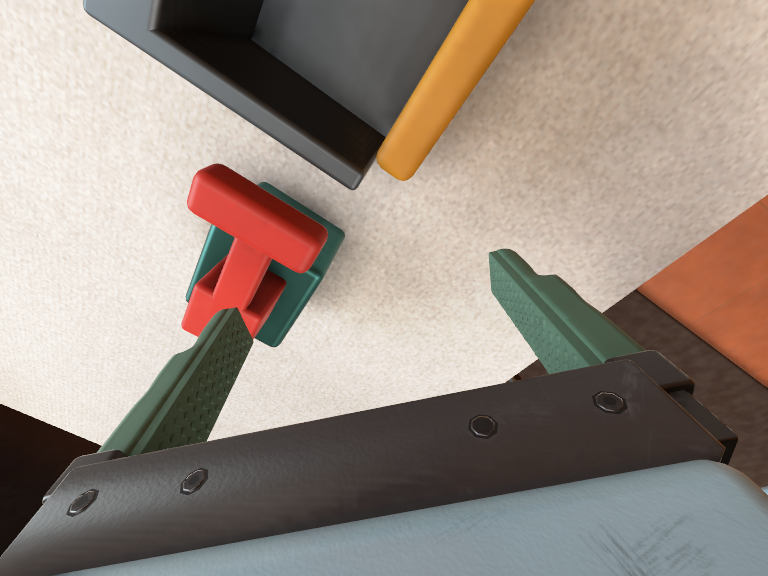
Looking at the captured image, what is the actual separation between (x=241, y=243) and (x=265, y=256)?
1.3 centimetres

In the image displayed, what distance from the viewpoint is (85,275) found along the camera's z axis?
35.2 cm

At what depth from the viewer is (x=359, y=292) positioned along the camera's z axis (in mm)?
318

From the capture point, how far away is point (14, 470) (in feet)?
4.033

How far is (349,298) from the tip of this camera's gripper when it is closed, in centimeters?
17.2

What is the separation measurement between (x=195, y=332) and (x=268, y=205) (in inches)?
4.39

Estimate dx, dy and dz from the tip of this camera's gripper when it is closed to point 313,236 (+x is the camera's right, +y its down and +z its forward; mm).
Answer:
(-23, -28, -2)

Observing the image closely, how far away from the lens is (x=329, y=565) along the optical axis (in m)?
0.043

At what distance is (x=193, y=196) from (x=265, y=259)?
4.4cm

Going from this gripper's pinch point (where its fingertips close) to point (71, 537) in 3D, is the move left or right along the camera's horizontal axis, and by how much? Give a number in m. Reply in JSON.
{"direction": "left", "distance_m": 0.042}

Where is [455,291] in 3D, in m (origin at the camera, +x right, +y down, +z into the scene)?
(0.063, 0.003, 0.303)

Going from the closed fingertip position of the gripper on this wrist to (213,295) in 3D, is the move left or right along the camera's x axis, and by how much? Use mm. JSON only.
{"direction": "left", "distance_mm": 88}

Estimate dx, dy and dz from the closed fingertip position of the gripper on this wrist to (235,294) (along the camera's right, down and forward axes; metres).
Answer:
(-0.074, -0.001, 0.038)

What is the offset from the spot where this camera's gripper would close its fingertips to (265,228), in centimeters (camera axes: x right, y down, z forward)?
(-4.3, -3.1, -0.5)

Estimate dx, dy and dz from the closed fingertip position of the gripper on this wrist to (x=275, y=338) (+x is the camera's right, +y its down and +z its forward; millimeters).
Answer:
(-76, 34, 114)

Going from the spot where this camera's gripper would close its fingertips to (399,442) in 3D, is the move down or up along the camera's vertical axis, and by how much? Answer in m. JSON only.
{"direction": "down", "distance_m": 0.021}

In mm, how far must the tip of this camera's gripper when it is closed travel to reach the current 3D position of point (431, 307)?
172

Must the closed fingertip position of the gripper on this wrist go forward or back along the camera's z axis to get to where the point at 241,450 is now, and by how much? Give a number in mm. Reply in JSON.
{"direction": "back", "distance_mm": 89}

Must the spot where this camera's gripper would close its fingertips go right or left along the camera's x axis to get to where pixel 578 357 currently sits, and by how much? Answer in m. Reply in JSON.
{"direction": "right", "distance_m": 0.056}

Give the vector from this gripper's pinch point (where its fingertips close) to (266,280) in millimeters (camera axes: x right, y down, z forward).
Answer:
(-68, -10, 70)
